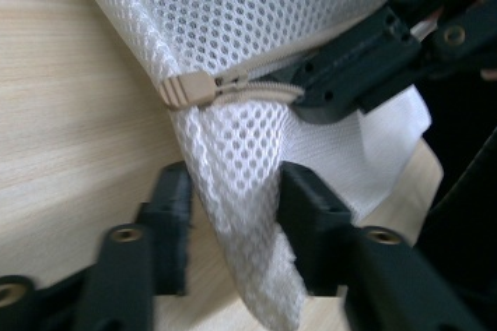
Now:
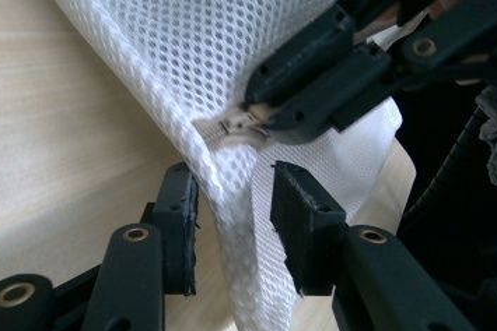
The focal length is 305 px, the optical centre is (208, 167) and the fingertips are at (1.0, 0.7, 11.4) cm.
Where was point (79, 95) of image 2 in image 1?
[98, 66]
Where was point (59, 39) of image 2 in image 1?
[82, 13]
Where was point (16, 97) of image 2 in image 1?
[38, 63]
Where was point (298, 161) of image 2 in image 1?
[324, 144]
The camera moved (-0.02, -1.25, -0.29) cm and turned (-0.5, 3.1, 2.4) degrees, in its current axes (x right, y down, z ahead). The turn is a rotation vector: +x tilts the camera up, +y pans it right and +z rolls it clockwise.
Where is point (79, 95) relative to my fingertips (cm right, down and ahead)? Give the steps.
Same point in image 1: (98, 66)
Lens distortion: small
With the camera's turn undone = (98, 66) rotated by (0.5, -3.1, -2.4) degrees = (74, 66)
Shift in y = 66 - 95 = -29 px
Pixels from centre = 66 - 167 = -101 px
Depth = (focal length * move down - pixels from centre * move ahead) / shift = (305 * (-1.25) - (-101) * (-0.29)) / (-29) = (-381.25 - 29.29) / (-29) = -410.54 / (-29) = 14.2 cm
Right of the camera = (x - centre x) * depth / focal length = (79 - 208) * 14.2 / 305 = -6.0 cm
Down from the camera = (y - centre y) * depth / focal length = (95 - 167) * 14.2 / 305 = -3.4 cm
From the fingertips = (right, down, depth) - fingertips = (-6.0, -3.4, 14.2) - (1.0, 0.7, 11.4) = (-7.0, -4.1, 2.8) cm
Would the fingertips close on that exact spot? no
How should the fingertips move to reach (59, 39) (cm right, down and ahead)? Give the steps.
Same point in image 1: (82, 13)
Lens distortion: small
With the camera's turn undone = (82, 13) rotated by (0.5, -3.1, -2.4) degrees = (55, 12)
Shift in y = 12 - 39 = -27 px
Pixels from centre = 12 - 167 = -155 px
Depth = (focal length * move down - pixels from centre * move ahead) / shift = (305 * (-1.25) - (-155) * (-0.29)) / (-27) = (-381.25 - 44.95) / (-27) = -426.2 / (-27) = 15.8 cm
Right of the camera = (x - centre x) * depth / focal length = (59 - 208) * 15.8 / 305 = -7.7 cm
Down from the camera = (y - centre y) * depth / focal length = (39 - 167) * 15.8 / 305 = -6.6 cm
From the fingertips = (right, down, depth) - fingertips = (-7.7, -6.6, 15.8) - (1.0, 0.7, 11.4) = (-8.7, -7.3, 4.4) cm
Would the fingertips close on that exact spot? no
